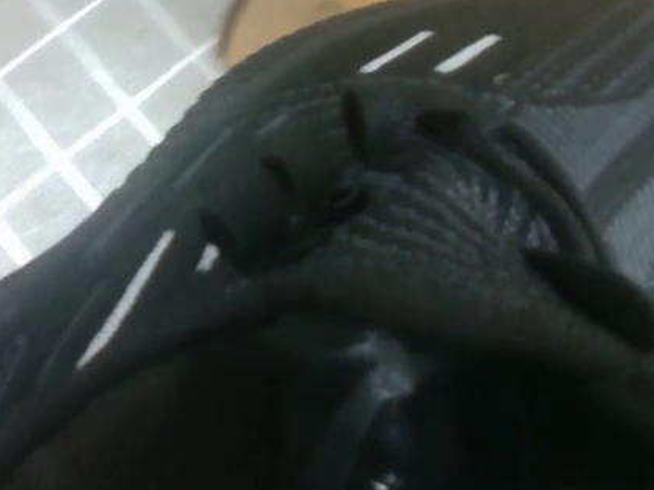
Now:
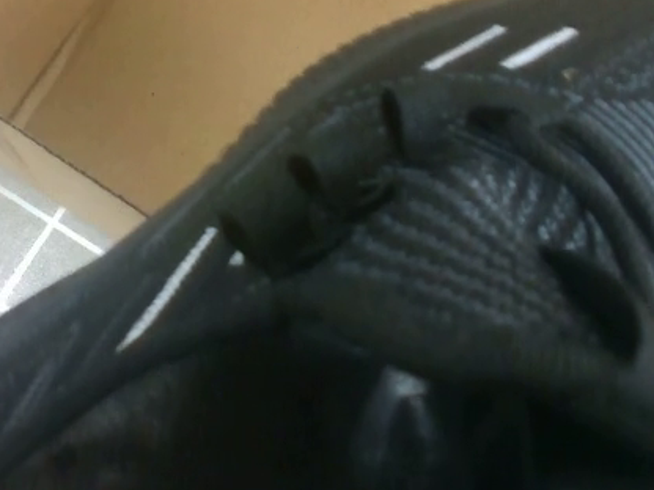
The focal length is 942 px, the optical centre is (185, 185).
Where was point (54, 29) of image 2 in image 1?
out of view
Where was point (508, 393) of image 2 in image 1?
on the gripper
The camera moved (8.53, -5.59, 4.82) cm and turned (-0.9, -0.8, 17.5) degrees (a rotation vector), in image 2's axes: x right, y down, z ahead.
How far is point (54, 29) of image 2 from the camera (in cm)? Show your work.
Same point in image 1: out of view, so can't triangulate
Estimated depth ≈ 37.0 cm
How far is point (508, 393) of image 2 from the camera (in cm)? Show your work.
Same point in image 1: it moves with the camera, so can't triangulate
Estimated depth ≈ 9.3 cm
